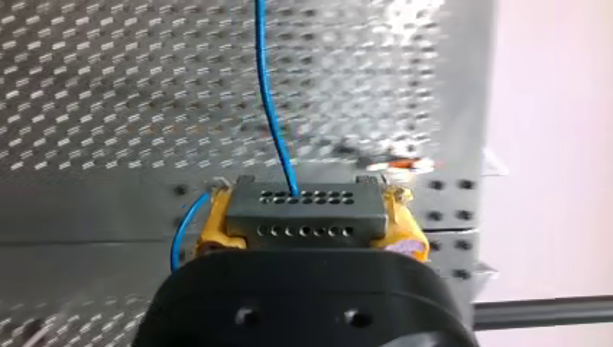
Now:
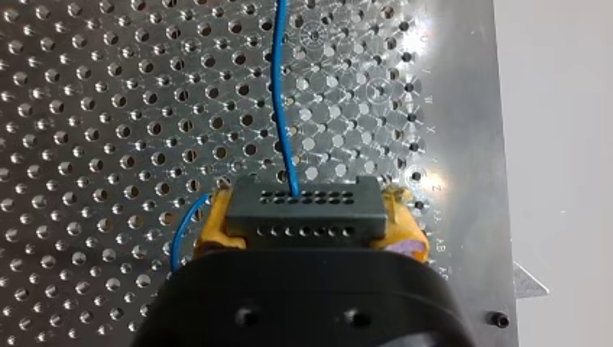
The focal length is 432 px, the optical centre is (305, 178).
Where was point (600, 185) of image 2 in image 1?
[552, 97]
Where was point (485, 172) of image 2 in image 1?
[472, 76]
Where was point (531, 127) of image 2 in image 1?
[508, 47]
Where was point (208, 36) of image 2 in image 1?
out of view
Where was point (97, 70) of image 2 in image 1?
out of view
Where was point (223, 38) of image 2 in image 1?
out of view
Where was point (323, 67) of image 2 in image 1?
out of view
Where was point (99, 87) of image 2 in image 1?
out of view
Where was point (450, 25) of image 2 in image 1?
out of view
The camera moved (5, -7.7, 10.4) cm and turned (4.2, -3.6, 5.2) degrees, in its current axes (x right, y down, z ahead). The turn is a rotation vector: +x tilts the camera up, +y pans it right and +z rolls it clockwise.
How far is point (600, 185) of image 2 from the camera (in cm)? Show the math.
Match in image 1: (552, 97)
Lens distortion: small
Without the rotation = (552, 97) rotated by (-4.2, 3.6, -5.2) degrees = (579, 103)
Disparity in y = 103 − 185 = -82 px
Pixels from centre = 103 − 178 = -75 px
Depth = (focal length × move down − pixels from centre × move ahead) / disparity = (432 × (-7.7) − (-75) × 10.4) / (-82) = (-3326.4 − (-780)) / (-82) = -2546.4 / (-82) = 31.1 cm
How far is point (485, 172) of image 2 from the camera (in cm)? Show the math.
Match in image 1: (472, 76)
Lens distortion: small
Without the rotation = (472, 76) rotated by (-4.2, 3.6, -5.2) degrees = (492, 91)
Disparity in y = 91 − 172 = -81 px
Pixels from centre = 91 − 178 = -87 px
Depth = (focal length × move down − pixels from centre × move ahead) / disparity = (432 × (-7.7) − (-87) × 10.4) / (-81) = (-3326.4 − (-904.8)) / (-81) = -2421.6 / (-81) = 29.9 cm
